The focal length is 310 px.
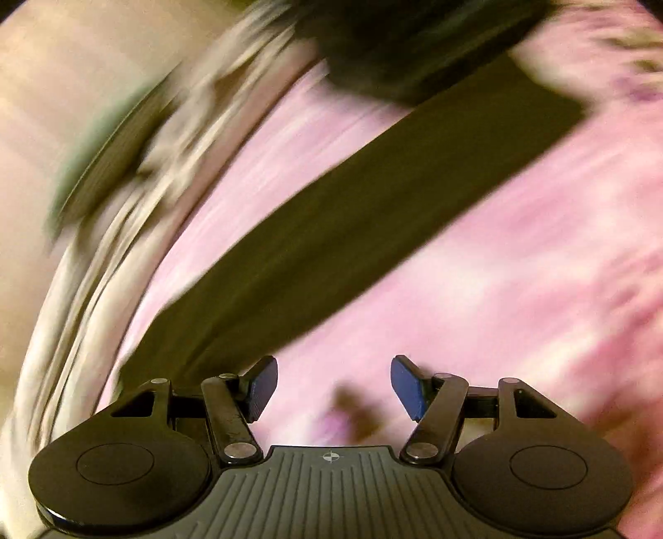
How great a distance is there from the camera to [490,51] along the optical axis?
0.760 feet

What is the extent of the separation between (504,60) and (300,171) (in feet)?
0.956

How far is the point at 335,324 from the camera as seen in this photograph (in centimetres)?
24.5

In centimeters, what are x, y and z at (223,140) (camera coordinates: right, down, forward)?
(-19.2, -25.5, 47.0)

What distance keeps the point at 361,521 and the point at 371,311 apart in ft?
0.638

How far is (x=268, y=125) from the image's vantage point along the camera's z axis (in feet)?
1.698

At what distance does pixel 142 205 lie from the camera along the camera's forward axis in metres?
0.436

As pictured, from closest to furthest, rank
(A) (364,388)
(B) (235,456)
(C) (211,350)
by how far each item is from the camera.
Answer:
(B) (235,456) < (A) (364,388) < (C) (211,350)

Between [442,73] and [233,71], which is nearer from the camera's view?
[442,73]

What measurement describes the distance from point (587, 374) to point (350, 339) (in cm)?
16.8

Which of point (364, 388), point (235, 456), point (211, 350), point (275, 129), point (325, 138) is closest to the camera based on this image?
point (235, 456)

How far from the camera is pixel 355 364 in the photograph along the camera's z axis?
220mm

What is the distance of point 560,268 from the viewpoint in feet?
0.532

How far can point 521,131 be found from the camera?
0.213m

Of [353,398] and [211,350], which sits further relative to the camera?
[211,350]

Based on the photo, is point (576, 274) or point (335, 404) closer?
point (576, 274)

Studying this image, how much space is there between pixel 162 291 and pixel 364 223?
37.4 centimetres

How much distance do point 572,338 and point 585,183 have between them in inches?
4.79

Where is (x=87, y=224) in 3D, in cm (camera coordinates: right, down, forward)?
(-44.4, -11.5, 41.8)

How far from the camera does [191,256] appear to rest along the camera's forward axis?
1.466 ft

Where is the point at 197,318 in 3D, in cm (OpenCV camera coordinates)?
(-15.9, 3.5, 33.3)

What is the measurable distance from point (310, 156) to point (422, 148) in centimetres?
17.0

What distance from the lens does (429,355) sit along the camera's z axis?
7.57 inches
